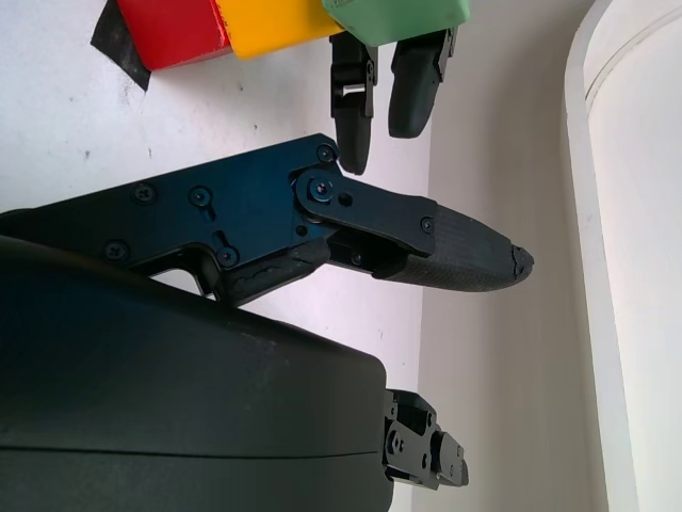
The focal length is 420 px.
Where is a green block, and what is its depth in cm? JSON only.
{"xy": [379, 21], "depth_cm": 16.9}
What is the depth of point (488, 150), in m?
0.943
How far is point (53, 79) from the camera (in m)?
0.157
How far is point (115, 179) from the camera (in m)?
0.181
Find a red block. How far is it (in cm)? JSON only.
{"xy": [174, 32], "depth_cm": 18.1}
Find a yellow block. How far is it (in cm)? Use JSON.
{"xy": [261, 26], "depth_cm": 17.3}
